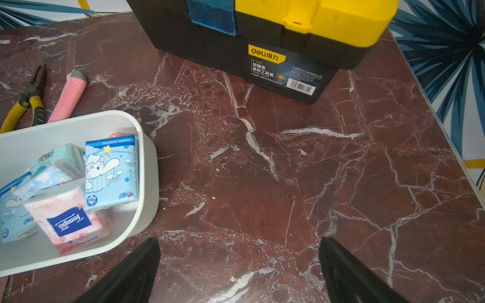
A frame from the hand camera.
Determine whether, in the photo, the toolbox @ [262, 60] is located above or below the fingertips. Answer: above
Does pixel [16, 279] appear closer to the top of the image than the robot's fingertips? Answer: no
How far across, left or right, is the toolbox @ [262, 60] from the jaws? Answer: 33 mm right
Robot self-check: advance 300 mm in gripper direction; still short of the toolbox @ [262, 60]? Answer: no
